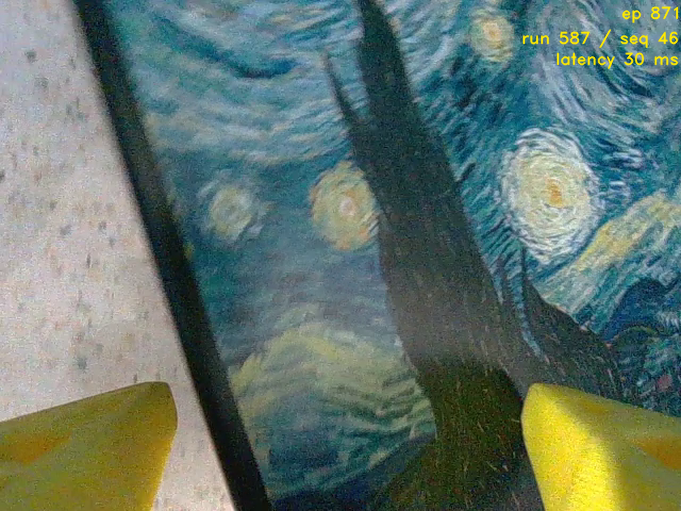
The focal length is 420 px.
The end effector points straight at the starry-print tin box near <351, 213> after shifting 0.2 cm to the right and 0.9 cm up.
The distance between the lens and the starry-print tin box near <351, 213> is 17.6 cm.
